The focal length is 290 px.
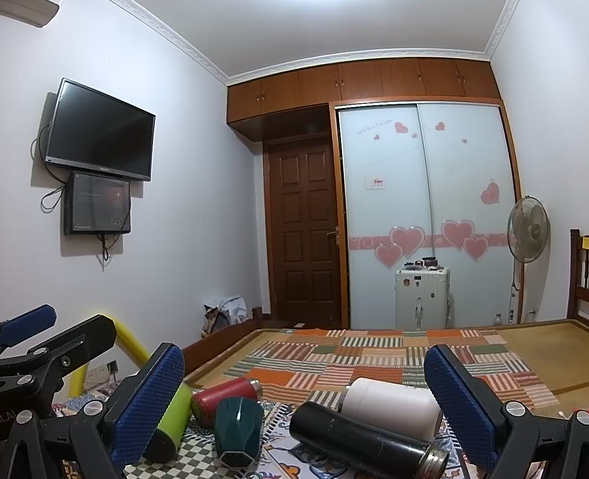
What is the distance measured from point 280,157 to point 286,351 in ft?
7.77

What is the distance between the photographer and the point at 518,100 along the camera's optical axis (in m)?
1.50

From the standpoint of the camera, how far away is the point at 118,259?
1.35 meters

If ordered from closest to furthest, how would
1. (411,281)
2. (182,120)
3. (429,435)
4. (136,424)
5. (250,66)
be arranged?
(136,424) < (429,435) < (411,281) < (182,120) < (250,66)

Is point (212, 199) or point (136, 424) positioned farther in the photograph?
point (212, 199)

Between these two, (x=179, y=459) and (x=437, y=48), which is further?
(x=437, y=48)

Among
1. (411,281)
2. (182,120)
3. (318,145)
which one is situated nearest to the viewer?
(411,281)

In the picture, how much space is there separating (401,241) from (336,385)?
1.54 metres

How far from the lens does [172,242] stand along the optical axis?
1.82m

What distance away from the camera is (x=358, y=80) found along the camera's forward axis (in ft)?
7.16

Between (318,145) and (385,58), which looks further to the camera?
(318,145)

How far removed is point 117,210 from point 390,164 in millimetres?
1937

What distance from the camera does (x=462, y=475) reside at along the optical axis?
0.21 m

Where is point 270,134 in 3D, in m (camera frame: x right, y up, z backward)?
(-0.259, 1.133, -2.953)

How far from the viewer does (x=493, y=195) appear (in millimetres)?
1879

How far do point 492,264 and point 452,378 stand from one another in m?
2.35

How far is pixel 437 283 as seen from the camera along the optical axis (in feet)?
5.50

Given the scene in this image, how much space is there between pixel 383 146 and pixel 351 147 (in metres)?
0.26

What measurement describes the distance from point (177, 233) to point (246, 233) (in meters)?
1.08

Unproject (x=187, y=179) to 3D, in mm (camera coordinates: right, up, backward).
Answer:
(-789, 453, -2010)

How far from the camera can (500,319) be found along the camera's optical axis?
183.0cm

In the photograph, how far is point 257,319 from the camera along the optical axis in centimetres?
158.9

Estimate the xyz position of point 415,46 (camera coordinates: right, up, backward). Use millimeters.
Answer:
(1022, 1722, -1947)
